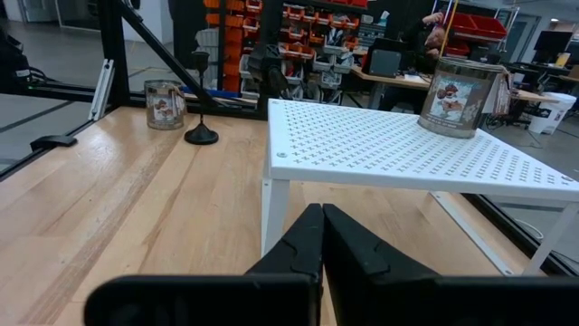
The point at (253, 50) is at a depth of 0.715 m.
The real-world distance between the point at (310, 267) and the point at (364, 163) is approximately 0.228 m.
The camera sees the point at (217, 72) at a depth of 2.724 m.
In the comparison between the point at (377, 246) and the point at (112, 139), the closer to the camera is the point at (377, 246).
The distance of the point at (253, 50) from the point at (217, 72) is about 2.174 m.
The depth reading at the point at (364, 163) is 0.279 m.
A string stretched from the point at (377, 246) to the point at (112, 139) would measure 0.620 m.
